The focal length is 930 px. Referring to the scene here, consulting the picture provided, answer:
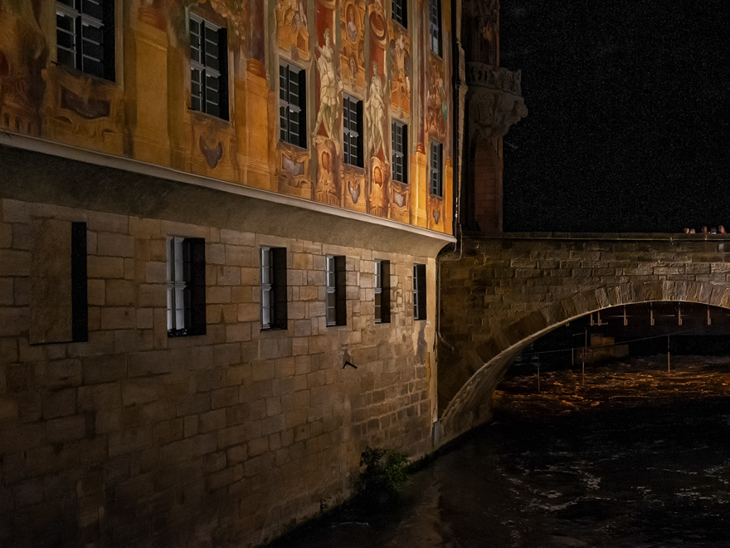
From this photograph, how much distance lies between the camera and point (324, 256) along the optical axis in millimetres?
14211

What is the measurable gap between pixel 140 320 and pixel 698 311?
3992cm

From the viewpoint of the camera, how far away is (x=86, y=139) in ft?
28.9

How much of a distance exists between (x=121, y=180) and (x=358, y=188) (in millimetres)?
5753

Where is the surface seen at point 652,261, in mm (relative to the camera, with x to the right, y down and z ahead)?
(5874, -264, 18701)

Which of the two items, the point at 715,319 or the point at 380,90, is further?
the point at 715,319

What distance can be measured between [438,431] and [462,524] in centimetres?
535

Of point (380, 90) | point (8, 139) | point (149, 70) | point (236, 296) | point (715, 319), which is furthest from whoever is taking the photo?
point (715, 319)

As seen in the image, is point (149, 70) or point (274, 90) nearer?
point (149, 70)

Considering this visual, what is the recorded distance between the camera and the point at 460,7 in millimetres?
20650

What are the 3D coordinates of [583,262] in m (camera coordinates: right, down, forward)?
(4.51, -0.23, 18.99)

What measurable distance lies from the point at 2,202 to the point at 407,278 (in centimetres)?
1020

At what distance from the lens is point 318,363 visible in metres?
14.0

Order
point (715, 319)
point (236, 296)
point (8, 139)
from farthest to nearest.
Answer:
point (715, 319)
point (236, 296)
point (8, 139)

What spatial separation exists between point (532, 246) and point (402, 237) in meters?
3.79

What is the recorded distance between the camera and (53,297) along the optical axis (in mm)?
8790

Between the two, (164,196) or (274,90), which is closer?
(164,196)

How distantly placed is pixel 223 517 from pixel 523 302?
9.56 m

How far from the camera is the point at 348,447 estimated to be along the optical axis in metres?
15.1

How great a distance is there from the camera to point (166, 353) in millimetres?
10374

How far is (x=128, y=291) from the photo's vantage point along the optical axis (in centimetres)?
980

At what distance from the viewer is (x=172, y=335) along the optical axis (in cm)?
1074

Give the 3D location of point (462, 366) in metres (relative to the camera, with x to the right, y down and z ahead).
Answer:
(2.06, 1.95, 19.55)
